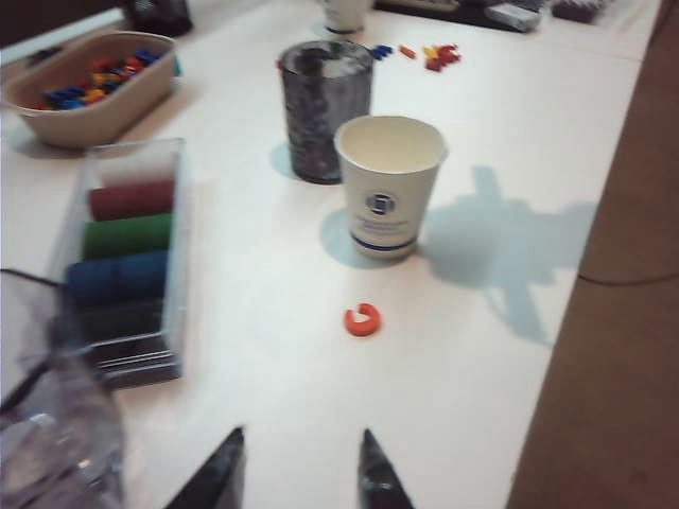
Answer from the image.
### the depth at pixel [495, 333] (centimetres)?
31.1cm

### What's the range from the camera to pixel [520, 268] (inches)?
13.9in

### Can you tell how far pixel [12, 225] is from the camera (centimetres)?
38.7cm

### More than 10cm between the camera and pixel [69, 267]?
yes

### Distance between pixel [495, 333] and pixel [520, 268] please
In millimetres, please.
66mm

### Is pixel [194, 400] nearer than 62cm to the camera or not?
yes

